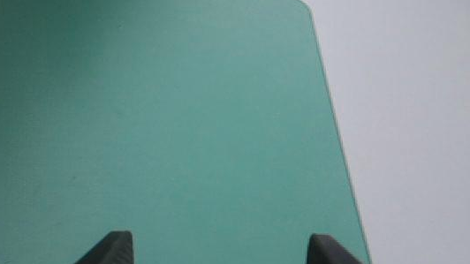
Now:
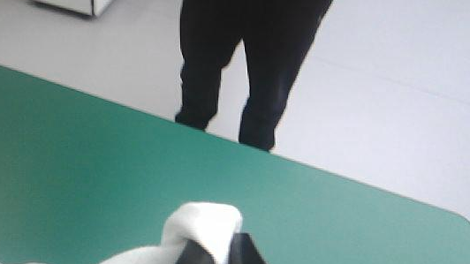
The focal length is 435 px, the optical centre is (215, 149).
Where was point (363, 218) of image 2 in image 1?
[208, 13]
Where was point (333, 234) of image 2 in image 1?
[179, 31]
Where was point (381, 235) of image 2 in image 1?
[226, 26]
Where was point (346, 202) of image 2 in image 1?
[190, 1]
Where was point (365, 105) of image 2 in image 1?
out of view
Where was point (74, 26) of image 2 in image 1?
out of view
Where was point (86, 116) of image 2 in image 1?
out of view
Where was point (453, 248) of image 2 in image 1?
[293, 28]
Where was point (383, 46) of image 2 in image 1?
out of view
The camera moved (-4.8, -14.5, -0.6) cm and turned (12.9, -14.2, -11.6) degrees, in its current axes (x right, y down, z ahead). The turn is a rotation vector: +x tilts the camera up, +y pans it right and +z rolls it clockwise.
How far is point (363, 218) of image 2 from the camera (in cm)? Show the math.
Match in image 1: (208, 13)
Lens distortion: small
Corrected for the turn = (208, 13) rotated by (-12.9, 14.2, 11.6) degrees = (333, 124)
Parallax in y = 124 - 218 = -94 px
Pixels from centre = 124 - 149 = -25 px
Depth = (focal length * move down - pixels from centre * move ahead) / parallax = (435 * (-14.5) - (-25) * (-0.6)) / (-94) = (-6307.5 - 15) / (-94) = -6322.5 / (-94) = 67.3 cm
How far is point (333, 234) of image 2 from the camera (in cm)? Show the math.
Match in image 1: (179, 31)
Lens distortion: small
Corrected for the turn = (179, 31) rotated by (-12.9, 14.2, 11.6) degrees = (301, 137)
Parallax in y = 137 - 234 = -97 px
Pixels from centre = 137 - 149 = -12 px
Depth = (focal length * move down - pixels from centre * move ahead) / parallax = (435 * (-14.5) - (-12) * (-0.6)) / (-97) = (-6307.5 - 7.2) / (-97) = -6314.7 / (-97) = 65.1 cm
